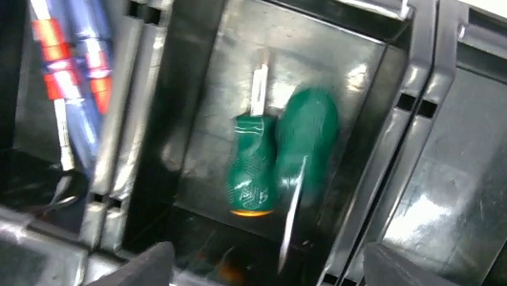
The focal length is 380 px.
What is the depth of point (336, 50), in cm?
22.4
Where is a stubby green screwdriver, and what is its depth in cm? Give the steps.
Pixel: (251, 186)
Edges: (235, 133), (273, 133)
Span in pixels = 273 − 235 = 38 px
Physical span ≈ 2.3 cm
Distance from the camera = focal length × physical span ÷ span in pixels = 380 × 2.3 ÷ 38 = 23.0 cm
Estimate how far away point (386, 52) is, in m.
0.215
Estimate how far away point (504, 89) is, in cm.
22.2
